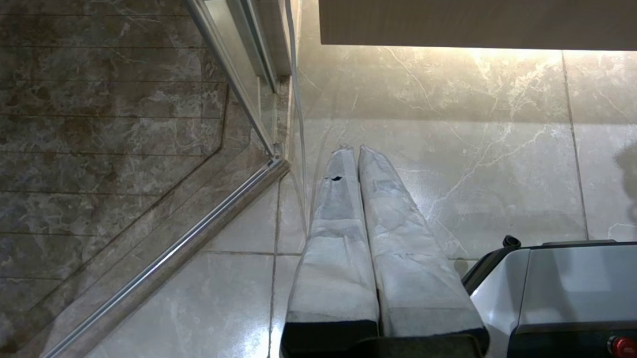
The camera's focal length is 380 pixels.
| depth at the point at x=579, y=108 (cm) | 60.2 |
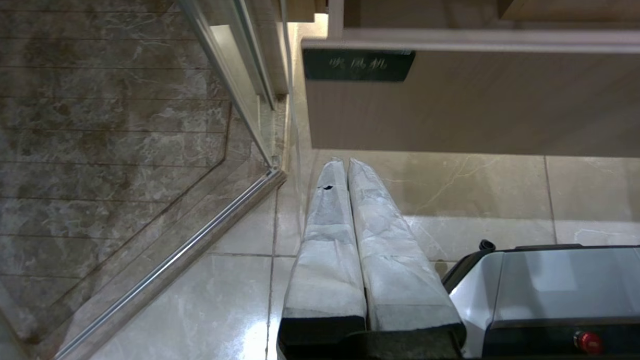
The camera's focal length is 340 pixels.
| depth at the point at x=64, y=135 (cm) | 60.0 |
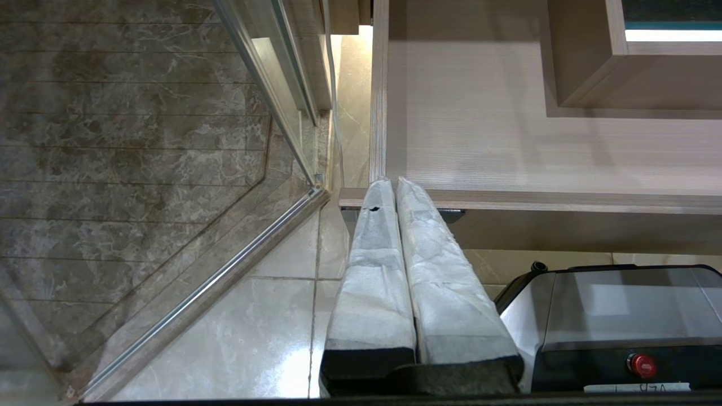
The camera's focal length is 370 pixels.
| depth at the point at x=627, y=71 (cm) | 35.9 |
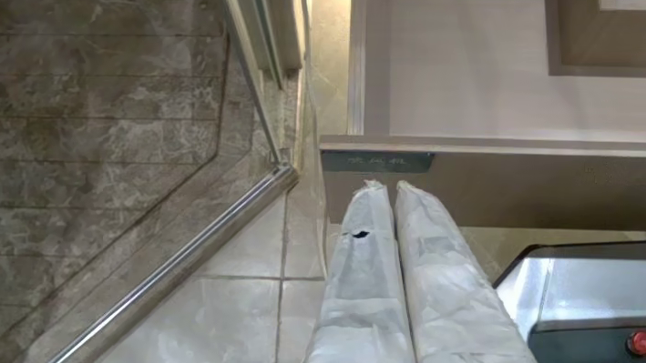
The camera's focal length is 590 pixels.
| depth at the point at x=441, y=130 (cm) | 61.0 |
